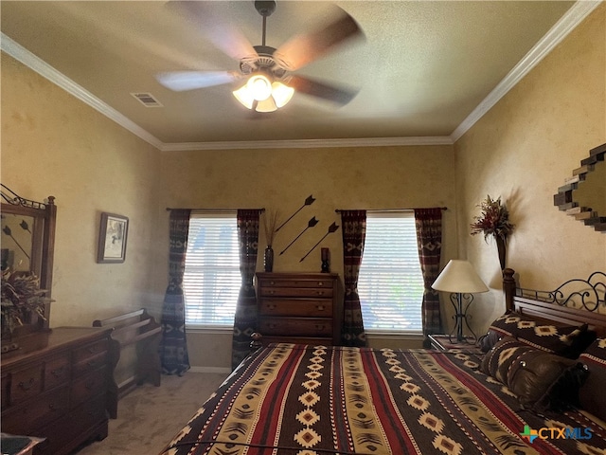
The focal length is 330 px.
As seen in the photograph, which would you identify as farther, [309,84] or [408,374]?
[309,84]

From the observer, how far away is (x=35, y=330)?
8.36ft

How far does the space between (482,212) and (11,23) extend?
13.0ft

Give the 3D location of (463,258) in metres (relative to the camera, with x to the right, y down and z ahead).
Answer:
(1.92, 0.37, 3.99)

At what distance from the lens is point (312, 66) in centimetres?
259

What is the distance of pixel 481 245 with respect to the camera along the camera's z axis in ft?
11.4

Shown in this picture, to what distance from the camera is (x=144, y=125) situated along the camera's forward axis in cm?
391

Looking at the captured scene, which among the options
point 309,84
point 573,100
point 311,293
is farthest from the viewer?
point 311,293

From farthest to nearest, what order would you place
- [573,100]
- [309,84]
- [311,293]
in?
[311,293]
[309,84]
[573,100]

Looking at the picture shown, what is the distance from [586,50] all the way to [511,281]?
1.64m

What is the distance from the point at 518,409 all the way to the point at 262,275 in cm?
274

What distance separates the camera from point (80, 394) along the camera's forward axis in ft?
8.11

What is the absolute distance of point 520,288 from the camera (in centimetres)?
269

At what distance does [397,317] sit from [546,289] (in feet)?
6.45

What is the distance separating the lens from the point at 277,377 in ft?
6.52

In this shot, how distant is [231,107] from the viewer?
3.40 metres

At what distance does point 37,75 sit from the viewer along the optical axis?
8.64 ft

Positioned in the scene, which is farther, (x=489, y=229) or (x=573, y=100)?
(x=489, y=229)

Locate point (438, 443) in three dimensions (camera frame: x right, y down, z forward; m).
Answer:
(0.53, 0.84, 1.29)

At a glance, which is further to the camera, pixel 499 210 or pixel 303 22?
pixel 499 210

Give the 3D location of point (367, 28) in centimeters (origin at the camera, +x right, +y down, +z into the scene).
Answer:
(42, -130, 218)

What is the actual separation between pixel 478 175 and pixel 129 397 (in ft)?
14.4

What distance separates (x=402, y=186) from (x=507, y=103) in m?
1.54
